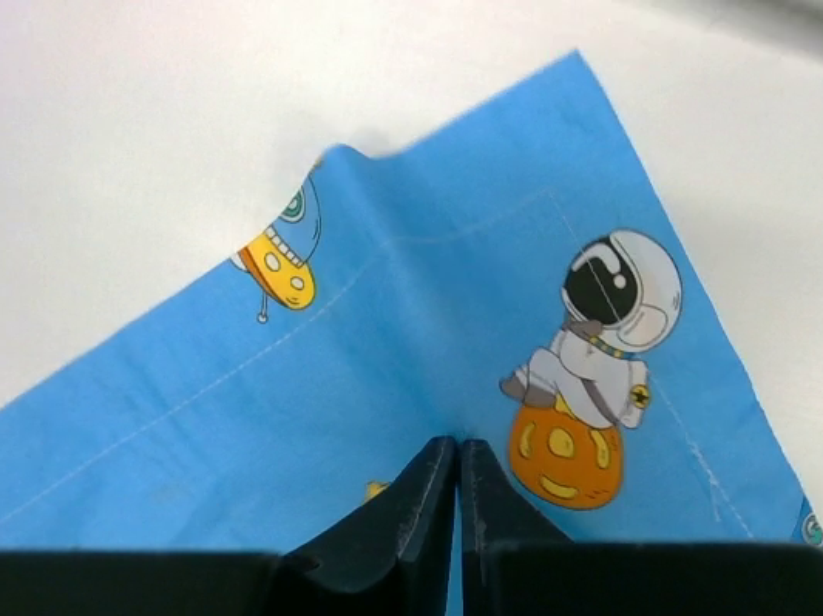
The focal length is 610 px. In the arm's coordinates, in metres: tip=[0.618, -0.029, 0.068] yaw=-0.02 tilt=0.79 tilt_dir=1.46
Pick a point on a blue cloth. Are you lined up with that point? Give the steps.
Blue cloth: at (235, 420)
Going straight down, the gripper lands at: (455, 430)
Gap right in the image ≈ -0.063 m
Gap up in the image ≈ 0.003 m
Image right, in the arm's axes = (cos(yaw), sin(yaw)) = (cos(-0.02), sin(-0.02)) = (1.000, -0.020)
Image up, in the arm's axes = (-sin(yaw), cos(yaw)) = (0.020, 1.000)
Move = gap right * image right + gap up * image up = -0.063 * (1.000, -0.020) + 0.003 * (0.020, 1.000) = (-0.063, 0.004) m
New position = tip + move = (0.618, -0.029) + (-0.063, 0.004) = (0.555, -0.025) m
Length of the move = sqrt((-0.063)^2 + 0.004^2) = 0.063 m
Lined up (within 0.02 m)? 0.063 >= 0.02, so no
